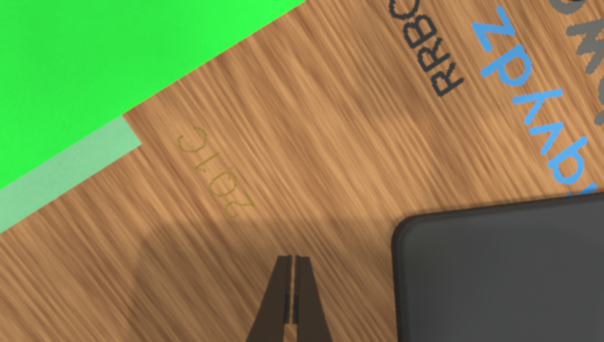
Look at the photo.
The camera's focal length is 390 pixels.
- The point at (132, 107) — depth? I need it in mm. Format: JSON
- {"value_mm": 119}
- what is distance of the phone near (502, 273) to the camera
I need it in mm. Format: JSON
- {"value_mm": 134}
- which is nearer, the point at (3, 128) or the point at (553, 153)
Format: JSON
- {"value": "point at (3, 128)"}
